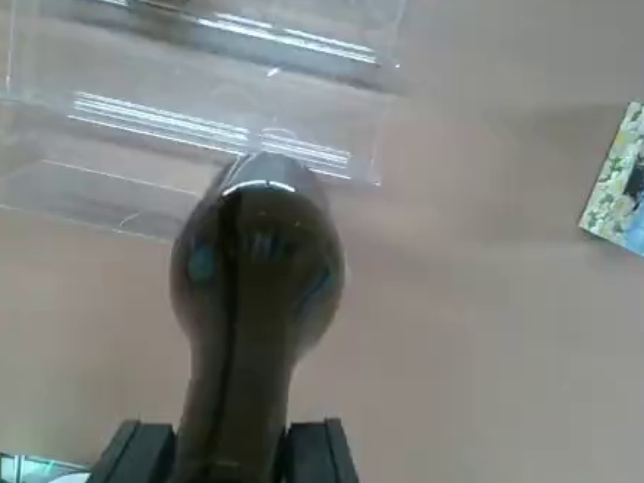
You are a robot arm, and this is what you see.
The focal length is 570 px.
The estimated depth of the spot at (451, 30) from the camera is 511 mm.
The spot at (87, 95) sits 503 mm from the camera.
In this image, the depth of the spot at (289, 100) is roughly 517 mm.
